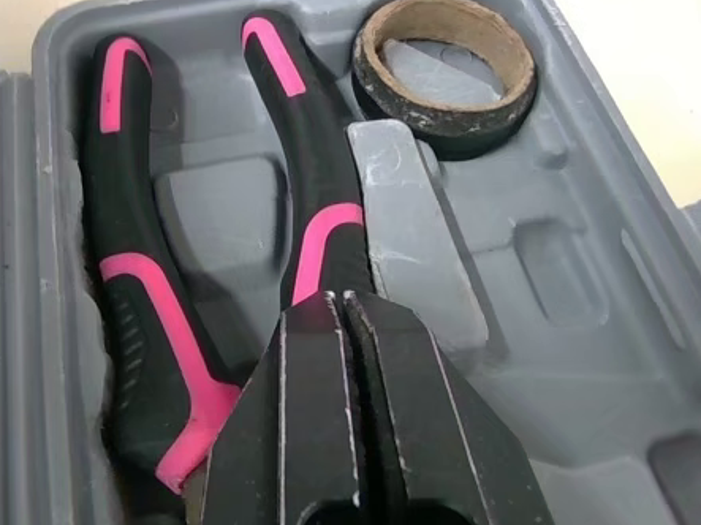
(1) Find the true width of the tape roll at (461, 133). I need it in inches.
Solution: I'd put it at 1.7 in.
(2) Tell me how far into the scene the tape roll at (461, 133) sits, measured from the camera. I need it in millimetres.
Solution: The camera is 134 mm from the tape roll at (461, 133).
